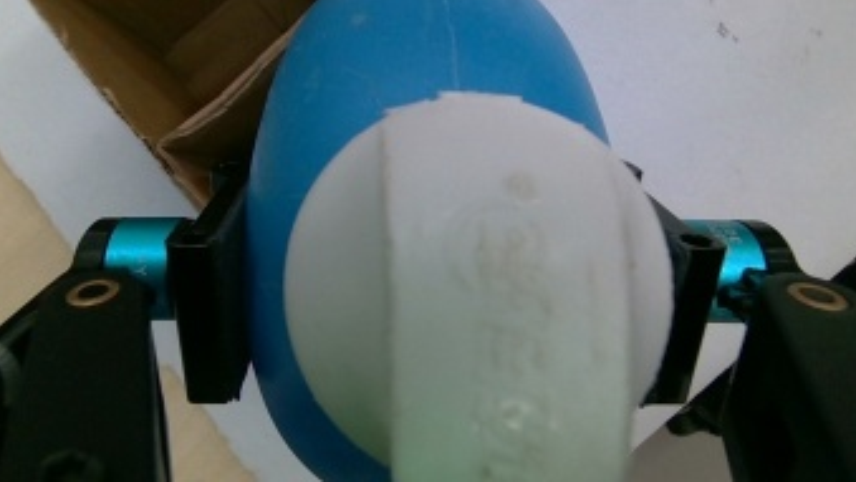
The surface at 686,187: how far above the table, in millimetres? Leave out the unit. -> 0
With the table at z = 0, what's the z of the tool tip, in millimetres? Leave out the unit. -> 237
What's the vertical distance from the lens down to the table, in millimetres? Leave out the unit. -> 351
